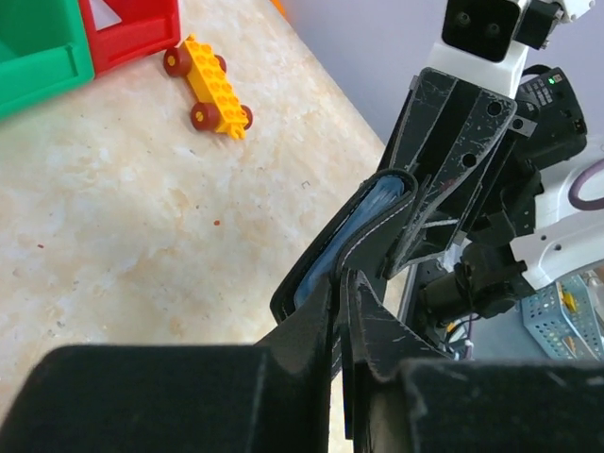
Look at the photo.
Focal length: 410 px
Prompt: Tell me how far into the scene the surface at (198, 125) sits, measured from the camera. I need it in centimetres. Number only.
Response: 40.9

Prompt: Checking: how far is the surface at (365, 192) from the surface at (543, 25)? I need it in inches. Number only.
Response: 5.7

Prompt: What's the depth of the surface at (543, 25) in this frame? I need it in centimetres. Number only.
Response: 20.8

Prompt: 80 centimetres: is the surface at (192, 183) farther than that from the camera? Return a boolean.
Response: false

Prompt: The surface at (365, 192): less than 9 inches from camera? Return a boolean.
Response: true

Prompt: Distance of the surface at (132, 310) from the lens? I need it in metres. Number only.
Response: 0.293

